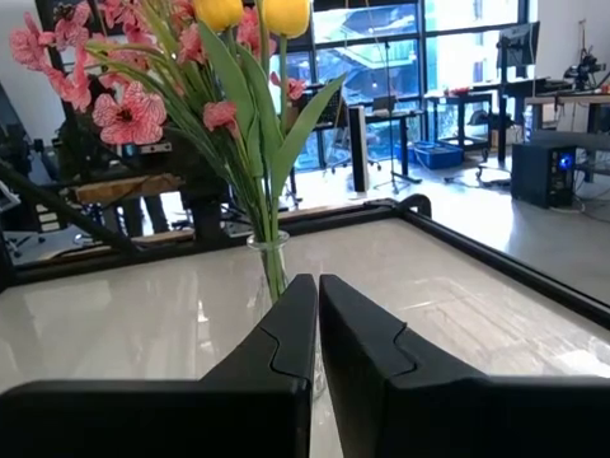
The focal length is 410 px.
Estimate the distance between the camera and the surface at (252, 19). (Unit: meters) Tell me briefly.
About 0.30 m.
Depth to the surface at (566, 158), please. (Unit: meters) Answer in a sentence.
It's roughly 3.33 m from the lens.
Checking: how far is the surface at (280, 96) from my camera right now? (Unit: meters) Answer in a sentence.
I'd estimate 0.30 m.
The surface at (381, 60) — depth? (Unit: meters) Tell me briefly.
About 4.57 m from the camera.
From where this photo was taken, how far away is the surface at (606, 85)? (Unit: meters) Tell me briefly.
Looks like 3.25 m.
